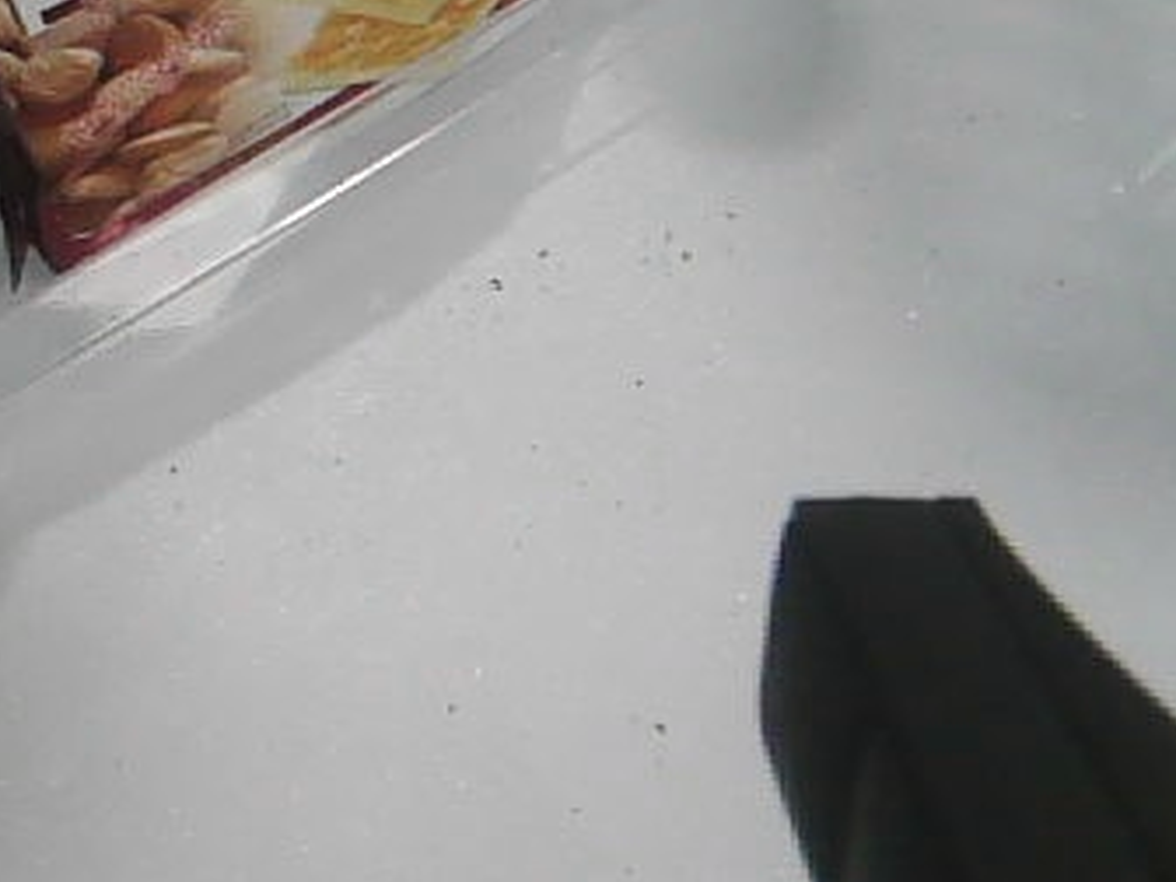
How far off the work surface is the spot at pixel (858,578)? 22 cm
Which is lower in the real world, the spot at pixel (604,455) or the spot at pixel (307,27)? the spot at pixel (604,455)
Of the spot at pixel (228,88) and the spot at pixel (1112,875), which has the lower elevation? the spot at pixel (228,88)
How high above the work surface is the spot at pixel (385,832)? 0 cm
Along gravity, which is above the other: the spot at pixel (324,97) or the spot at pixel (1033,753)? the spot at pixel (1033,753)
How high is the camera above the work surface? 32 cm
